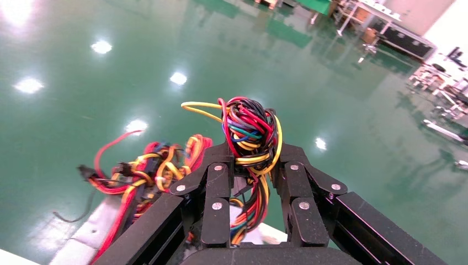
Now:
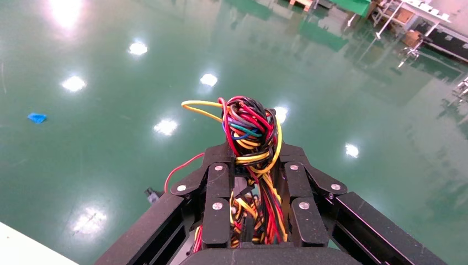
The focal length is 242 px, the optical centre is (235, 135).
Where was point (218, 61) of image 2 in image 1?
[187, 59]
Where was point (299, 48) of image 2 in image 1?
[266, 46]
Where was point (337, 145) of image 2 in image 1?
[307, 137]
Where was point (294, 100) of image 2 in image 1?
[264, 96]
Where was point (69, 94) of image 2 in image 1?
[19, 94]
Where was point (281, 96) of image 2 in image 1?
[251, 92]
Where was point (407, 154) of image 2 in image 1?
[368, 143]
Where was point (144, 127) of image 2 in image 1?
[107, 126]
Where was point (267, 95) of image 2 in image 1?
[238, 92]
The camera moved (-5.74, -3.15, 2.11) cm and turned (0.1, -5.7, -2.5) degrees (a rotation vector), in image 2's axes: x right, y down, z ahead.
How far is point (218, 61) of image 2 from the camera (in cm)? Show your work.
Match in image 1: (187, 59)
Lens distortion: small
Without the rotation = (187, 59) rotated by (-0.1, 5.7, 2.5) degrees = (215, 59)
Shift in x = 215 − 218 = -3 px, too small to triangulate
Depth ≈ 245.5 cm
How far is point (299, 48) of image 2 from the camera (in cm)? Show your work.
Match in image 1: (266, 46)
Lens distortion: small
Without the rotation = (266, 46) rotated by (-0.1, 5.7, 2.5) degrees = (295, 47)
Shift in x = 295 − 299 = -4 px, too small to triangulate
Depth ≈ 339.3 cm
